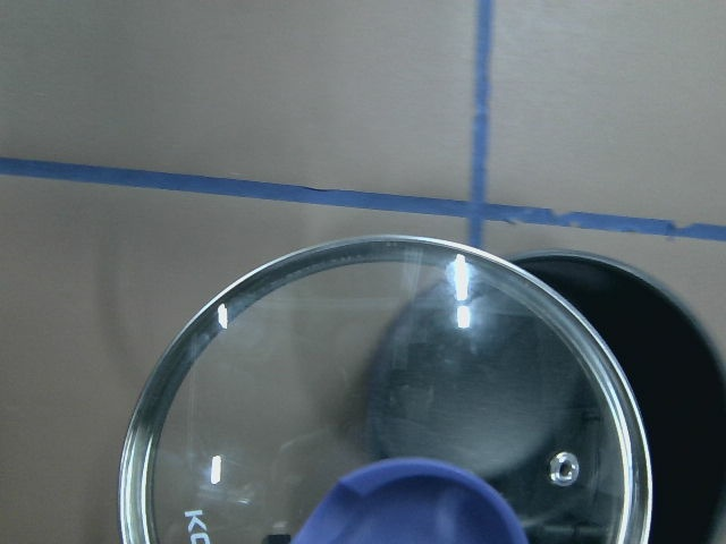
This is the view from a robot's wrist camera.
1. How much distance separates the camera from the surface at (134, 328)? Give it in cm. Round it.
31 cm
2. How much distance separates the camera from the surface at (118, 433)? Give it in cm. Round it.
30 cm
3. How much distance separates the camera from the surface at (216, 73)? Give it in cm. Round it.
31 cm
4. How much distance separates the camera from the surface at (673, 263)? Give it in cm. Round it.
33 cm
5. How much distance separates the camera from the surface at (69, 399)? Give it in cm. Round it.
30 cm
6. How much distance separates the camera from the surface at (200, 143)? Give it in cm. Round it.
31 cm
